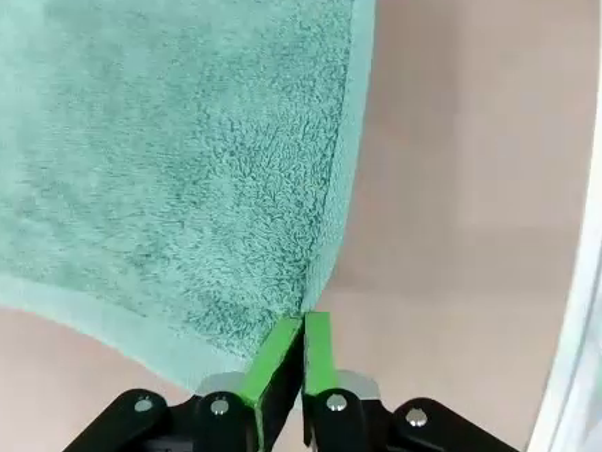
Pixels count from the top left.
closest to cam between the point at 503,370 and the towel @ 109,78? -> The towel @ 109,78.
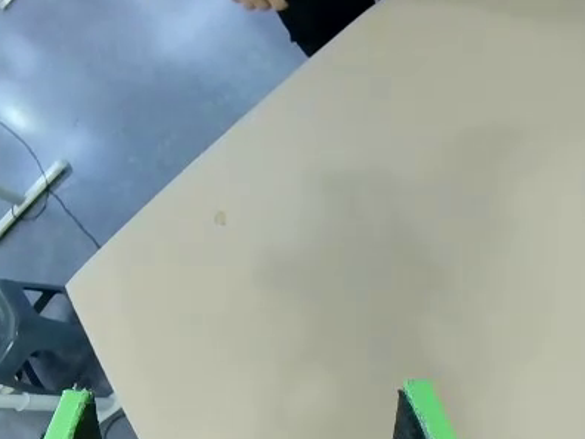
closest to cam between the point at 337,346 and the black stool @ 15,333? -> The point at 337,346.
